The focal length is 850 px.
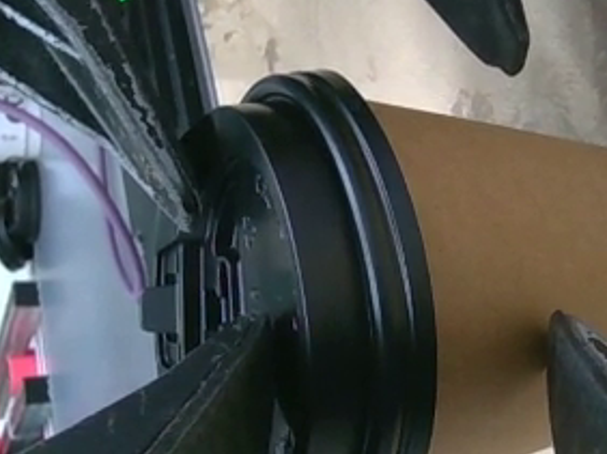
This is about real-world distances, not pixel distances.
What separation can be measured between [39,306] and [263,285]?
862 millimetres

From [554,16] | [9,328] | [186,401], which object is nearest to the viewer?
[186,401]

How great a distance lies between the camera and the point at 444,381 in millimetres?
133

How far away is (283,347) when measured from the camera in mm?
139

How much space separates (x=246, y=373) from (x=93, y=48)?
67mm

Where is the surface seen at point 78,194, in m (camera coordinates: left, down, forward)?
(0.191, -0.028, 0.761)

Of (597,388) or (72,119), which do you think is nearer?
(597,388)

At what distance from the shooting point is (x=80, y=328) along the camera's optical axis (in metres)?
0.765

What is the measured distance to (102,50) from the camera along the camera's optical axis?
154 mm

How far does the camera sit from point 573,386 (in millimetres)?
122

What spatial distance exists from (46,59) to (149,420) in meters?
0.114

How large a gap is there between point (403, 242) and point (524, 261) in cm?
2.5

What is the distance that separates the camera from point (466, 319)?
0.135 metres

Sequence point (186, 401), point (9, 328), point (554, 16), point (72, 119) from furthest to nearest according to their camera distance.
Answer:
point (9, 328) > point (554, 16) > point (72, 119) > point (186, 401)

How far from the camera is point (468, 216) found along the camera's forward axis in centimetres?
14.0

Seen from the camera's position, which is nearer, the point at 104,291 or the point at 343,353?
the point at 343,353

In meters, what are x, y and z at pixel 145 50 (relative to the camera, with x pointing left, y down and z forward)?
(0.096, -0.108, 0.539)

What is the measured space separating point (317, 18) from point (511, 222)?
228mm

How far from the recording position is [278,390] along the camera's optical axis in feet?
0.461

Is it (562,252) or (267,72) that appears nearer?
(562,252)

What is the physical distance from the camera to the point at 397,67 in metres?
0.297

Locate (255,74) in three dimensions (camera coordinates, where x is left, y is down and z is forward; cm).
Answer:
(2.2, -7.4, 41.7)

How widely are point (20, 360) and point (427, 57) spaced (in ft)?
2.760
